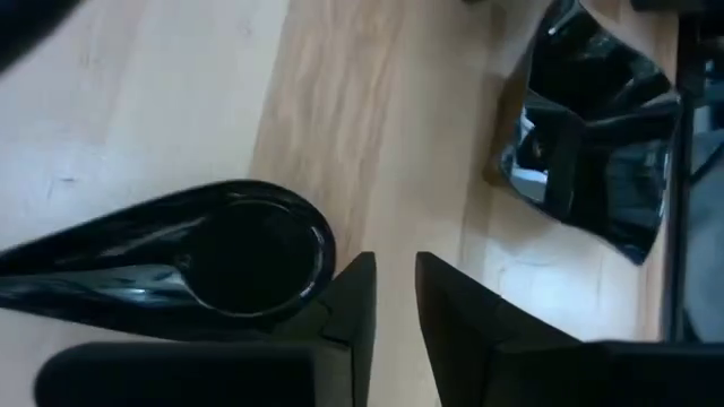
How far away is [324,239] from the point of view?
126 mm

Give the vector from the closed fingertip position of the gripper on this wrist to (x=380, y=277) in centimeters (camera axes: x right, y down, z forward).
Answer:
(-0.4, 0.8, 3.2)

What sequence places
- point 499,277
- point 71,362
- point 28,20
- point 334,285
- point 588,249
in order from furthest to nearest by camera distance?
point 588,249 > point 499,277 > point 28,20 > point 334,285 > point 71,362

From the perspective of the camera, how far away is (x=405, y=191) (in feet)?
0.484

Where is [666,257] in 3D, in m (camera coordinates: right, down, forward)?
(0.175, 0.029, 0.209)

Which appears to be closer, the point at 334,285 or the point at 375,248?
the point at 334,285

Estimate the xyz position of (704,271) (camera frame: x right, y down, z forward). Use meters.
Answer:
(0.208, 0.040, 0.221)

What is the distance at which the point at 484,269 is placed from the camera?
16.0cm

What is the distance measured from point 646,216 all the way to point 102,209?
19.8 centimetres

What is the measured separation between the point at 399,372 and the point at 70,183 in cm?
12.7

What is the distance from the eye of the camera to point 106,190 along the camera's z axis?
0.109m

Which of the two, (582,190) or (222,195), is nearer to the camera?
(222,195)

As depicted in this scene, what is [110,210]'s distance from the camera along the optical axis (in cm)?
11.0

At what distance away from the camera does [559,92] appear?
174 mm

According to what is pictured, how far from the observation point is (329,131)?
13.7 cm

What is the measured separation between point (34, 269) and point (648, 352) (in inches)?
5.12

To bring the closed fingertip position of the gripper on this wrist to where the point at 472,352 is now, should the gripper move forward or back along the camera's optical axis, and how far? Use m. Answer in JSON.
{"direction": "back", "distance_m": 0.044}

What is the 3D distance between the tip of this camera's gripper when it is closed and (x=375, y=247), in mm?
32

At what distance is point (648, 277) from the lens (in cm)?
20.2

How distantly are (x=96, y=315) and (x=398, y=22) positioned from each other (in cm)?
14.8

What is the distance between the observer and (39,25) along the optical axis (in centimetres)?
10.6

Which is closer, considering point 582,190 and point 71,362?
point 71,362

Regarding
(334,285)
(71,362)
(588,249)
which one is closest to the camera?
(71,362)

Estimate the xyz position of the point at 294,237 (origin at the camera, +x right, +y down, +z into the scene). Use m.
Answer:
(-0.023, 0.010, 0.120)

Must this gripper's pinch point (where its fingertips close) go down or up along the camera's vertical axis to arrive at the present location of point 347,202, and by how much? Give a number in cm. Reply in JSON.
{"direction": "up", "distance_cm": 2.1}

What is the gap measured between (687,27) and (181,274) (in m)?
0.303

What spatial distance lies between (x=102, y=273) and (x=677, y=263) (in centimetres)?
27.9
